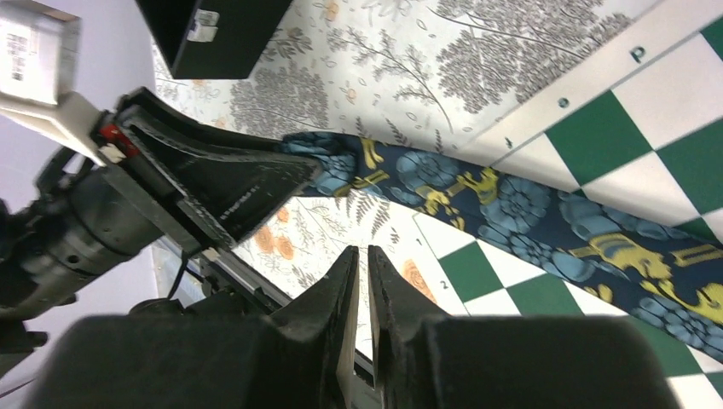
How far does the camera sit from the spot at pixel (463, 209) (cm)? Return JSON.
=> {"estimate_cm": 23.9}
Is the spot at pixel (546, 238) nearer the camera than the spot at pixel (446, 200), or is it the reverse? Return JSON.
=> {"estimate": "spot at pixel (546, 238)"}
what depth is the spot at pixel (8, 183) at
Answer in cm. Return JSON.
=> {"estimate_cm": 50.6}
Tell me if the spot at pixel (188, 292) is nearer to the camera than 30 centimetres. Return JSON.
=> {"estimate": false}
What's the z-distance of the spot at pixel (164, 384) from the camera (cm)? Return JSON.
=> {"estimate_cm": 3.0}
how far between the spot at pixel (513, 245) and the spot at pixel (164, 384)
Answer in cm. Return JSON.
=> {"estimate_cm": 22.4}
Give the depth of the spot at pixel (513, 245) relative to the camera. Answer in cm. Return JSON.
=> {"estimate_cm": 22.7}
